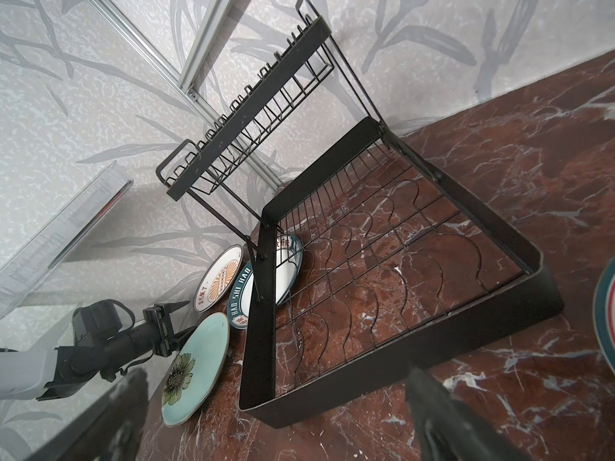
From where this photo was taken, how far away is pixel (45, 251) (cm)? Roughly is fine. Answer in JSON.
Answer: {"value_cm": 45}
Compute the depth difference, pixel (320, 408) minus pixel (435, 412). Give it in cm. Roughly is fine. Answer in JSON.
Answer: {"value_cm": 17}
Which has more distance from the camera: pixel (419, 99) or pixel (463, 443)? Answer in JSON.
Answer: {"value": "pixel (419, 99)"}
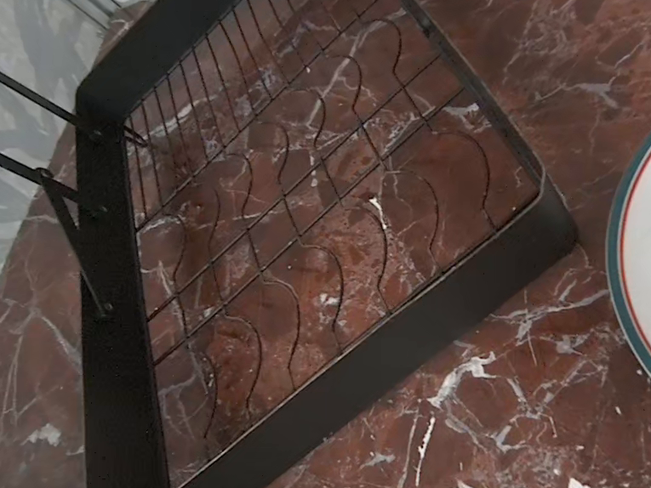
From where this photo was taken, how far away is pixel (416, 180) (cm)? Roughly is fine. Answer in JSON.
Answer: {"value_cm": 37}
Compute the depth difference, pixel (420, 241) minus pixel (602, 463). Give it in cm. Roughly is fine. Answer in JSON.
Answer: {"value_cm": 11}
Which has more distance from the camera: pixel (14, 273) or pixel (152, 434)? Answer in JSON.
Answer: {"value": "pixel (14, 273)"}
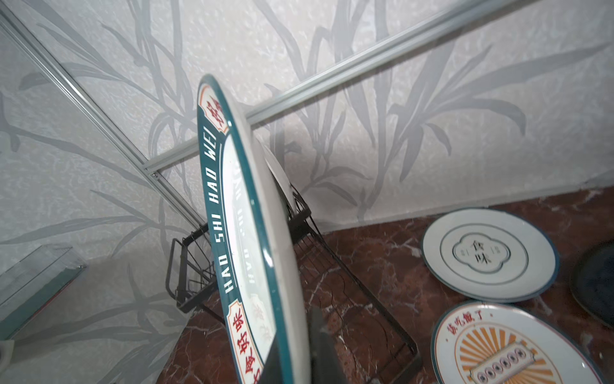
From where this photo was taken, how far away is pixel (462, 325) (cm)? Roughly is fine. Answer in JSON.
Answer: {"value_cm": 36}
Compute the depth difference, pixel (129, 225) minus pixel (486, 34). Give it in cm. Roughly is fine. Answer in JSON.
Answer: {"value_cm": 30}
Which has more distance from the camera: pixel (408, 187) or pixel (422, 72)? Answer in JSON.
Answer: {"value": "pixel (408, 187)"}
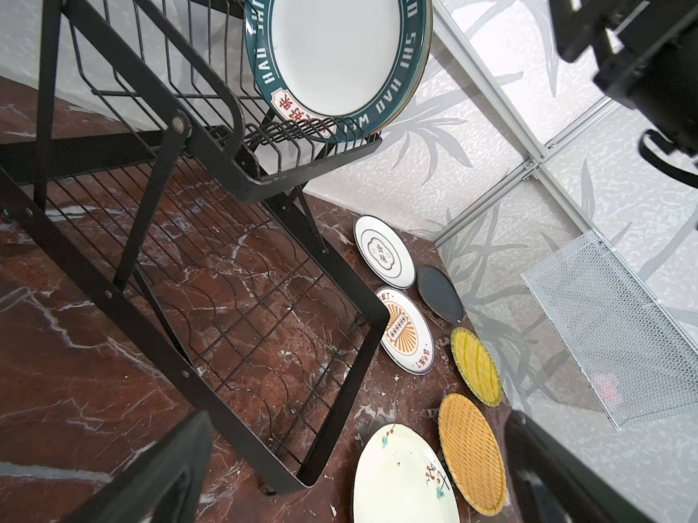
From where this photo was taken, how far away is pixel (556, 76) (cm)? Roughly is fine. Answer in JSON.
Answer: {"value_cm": 64}
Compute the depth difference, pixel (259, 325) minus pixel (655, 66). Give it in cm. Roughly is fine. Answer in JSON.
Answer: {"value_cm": 25}
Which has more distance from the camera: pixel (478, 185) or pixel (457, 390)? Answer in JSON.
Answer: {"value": "pixel (478, 185)"}
